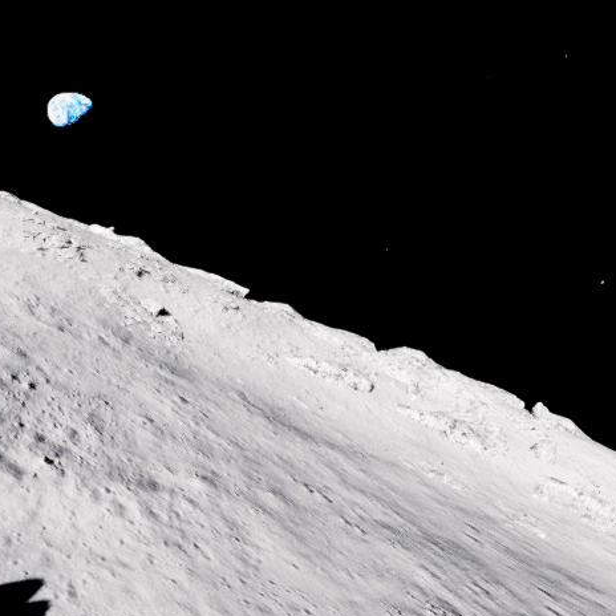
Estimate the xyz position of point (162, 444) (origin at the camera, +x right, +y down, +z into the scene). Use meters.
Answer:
(-7.55, 7.05, 23.31)

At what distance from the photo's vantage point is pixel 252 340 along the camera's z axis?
56.5 metres

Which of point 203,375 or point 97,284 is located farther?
point 97,284

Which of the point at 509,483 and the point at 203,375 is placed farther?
the point at 509,483

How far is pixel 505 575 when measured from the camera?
2554 centimetres

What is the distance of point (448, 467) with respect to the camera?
46.1 meters

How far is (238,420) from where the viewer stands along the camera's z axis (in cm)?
3248

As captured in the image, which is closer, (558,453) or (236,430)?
(236,430)

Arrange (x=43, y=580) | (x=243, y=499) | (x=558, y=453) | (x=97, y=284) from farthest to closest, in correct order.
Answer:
(x=558, y=453) > (x=97, y=284) > (x=243, y=499) > (x=43, y=580)

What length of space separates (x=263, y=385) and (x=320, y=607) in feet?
105

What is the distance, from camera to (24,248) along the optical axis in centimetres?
4636

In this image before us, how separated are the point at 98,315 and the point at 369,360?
138ft

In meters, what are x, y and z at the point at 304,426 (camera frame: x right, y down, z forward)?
(-0.20, 10.94, 40.64)

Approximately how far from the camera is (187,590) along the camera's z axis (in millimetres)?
14385

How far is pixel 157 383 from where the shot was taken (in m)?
32.1

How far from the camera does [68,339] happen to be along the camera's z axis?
32.1 meters

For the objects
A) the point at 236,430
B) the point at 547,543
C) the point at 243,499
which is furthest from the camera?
the point at 547,543

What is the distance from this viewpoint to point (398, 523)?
1038 inches

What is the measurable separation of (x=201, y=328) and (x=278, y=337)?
12828 millimetres

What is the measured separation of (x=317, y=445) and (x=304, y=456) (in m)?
5.26

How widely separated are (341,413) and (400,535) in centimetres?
2520

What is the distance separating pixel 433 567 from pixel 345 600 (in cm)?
753

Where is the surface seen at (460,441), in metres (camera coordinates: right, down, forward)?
(18.67, 16.18, 52.62)
